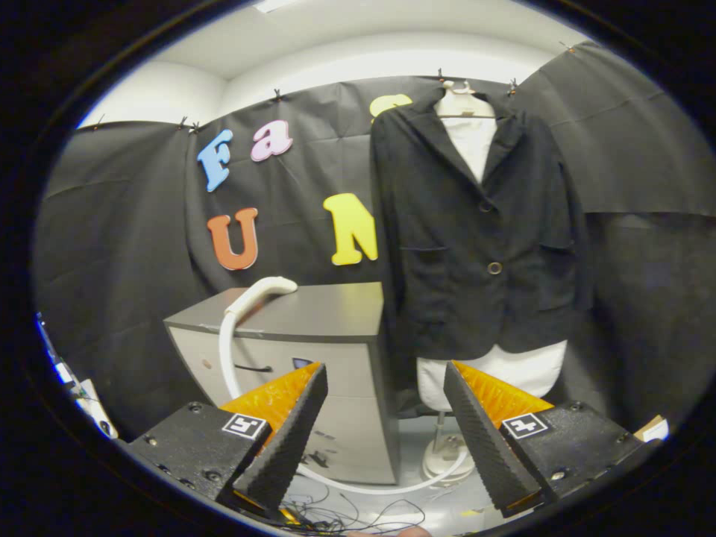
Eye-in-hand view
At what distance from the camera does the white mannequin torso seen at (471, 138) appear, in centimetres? The depth is 38 cm.
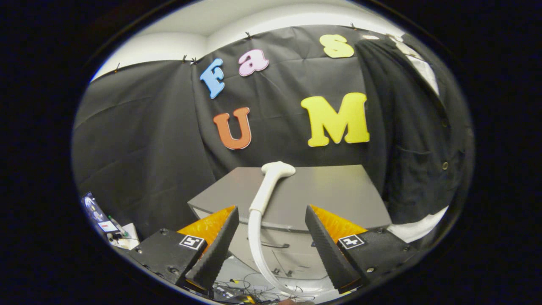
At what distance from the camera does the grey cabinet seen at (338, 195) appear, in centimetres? The depth is 31 cm.
